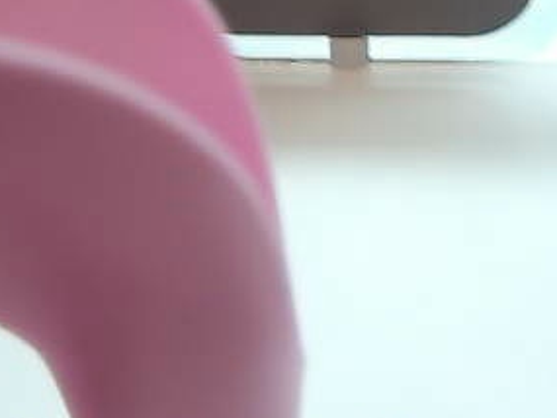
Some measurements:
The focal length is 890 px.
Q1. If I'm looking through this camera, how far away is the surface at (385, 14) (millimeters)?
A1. ~486 millimeters

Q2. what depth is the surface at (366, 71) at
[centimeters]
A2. ~50.8 centimeters

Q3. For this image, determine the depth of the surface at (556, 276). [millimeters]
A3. ~358 millimeters

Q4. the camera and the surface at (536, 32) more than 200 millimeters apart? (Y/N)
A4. Y

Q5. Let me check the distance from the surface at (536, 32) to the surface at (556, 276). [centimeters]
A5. ~22.8 centimeters

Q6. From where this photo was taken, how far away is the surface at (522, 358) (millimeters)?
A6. ~325 millimeters

